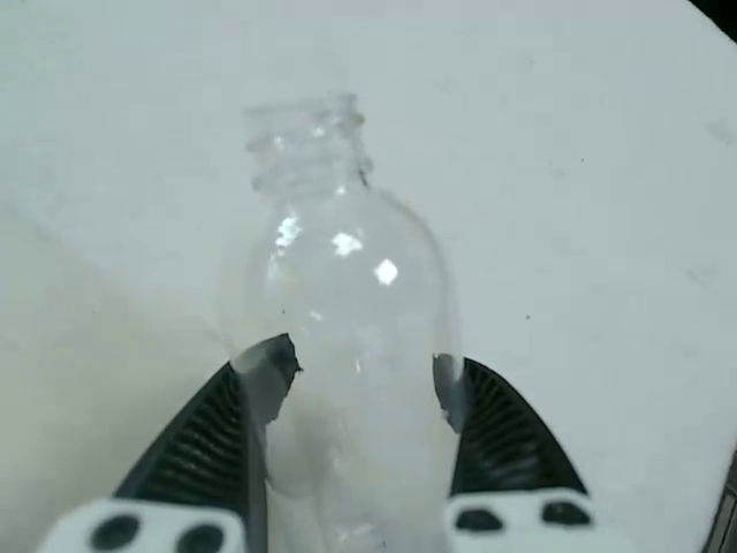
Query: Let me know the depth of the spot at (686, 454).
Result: Roughly 186 millimeters.
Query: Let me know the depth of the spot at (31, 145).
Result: Roughly 154 millimeters.
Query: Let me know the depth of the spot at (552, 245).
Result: Roughly 196 millimeters.
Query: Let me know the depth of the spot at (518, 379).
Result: Roughly 176 millimeters.
